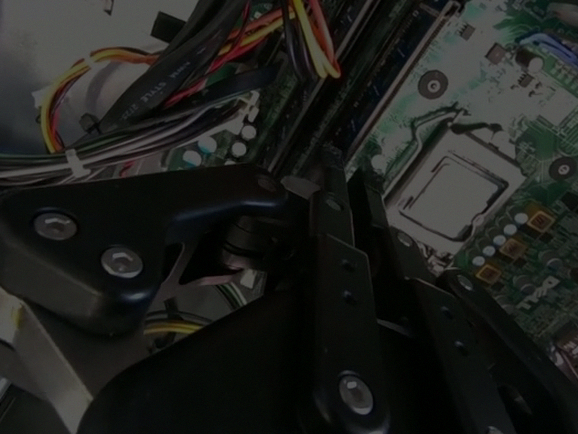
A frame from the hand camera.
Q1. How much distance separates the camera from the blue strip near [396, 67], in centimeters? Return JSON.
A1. {"result_cm": 16}

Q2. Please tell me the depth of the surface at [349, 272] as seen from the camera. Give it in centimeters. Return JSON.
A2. {"result_cm": 9}

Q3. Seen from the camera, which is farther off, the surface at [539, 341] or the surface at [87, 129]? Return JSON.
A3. {"result": "surface at [539, 341]"}

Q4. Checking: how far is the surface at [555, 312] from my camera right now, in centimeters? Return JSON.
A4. {"result_cm": 24}

